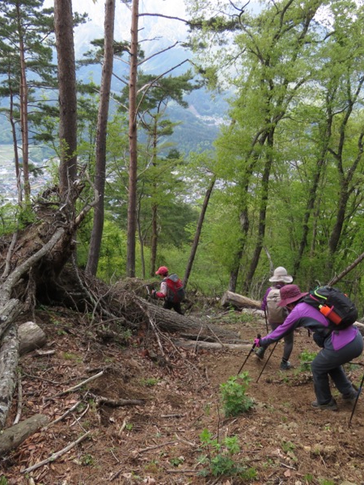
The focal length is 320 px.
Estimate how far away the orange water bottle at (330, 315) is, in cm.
405.9
